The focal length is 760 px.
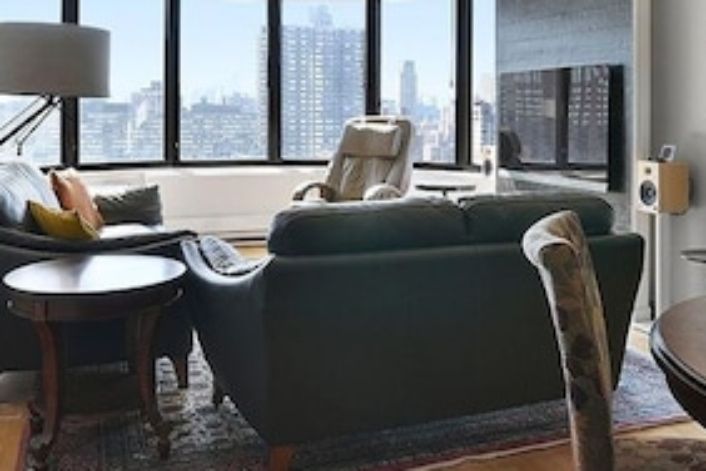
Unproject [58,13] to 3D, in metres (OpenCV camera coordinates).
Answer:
(-2.47, -1.88, 6.27)

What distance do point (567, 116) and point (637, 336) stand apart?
1449mm

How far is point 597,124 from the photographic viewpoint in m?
4.60

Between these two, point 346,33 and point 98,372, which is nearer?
point 98,372

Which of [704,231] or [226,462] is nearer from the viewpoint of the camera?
[226,462]

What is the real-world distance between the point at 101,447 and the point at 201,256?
2.46 feet

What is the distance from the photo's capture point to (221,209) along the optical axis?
7.10 meters

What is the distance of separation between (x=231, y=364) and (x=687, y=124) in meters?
2.97

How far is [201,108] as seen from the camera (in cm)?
727

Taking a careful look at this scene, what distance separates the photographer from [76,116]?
21.4 feet

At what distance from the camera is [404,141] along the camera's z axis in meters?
6.19

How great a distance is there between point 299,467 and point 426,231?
0.91 m

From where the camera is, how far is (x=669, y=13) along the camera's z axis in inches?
167

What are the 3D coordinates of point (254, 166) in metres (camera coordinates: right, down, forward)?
(-0.97, -0.70, 7.50)

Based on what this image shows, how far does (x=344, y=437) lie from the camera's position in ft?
9.24

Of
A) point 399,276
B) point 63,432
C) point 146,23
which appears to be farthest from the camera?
point 146,23

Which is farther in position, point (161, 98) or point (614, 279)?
point (161, 98)

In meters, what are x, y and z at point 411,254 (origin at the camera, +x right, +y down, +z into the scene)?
(0.20, 0.05, 2.53)

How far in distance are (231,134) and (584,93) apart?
383 cm

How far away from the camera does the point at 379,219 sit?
8.26 ft

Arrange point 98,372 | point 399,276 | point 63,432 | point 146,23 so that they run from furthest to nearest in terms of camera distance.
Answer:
point 146,23
point 98,372
point 63,432
point 399,276

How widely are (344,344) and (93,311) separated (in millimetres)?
831

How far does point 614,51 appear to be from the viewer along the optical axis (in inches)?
175
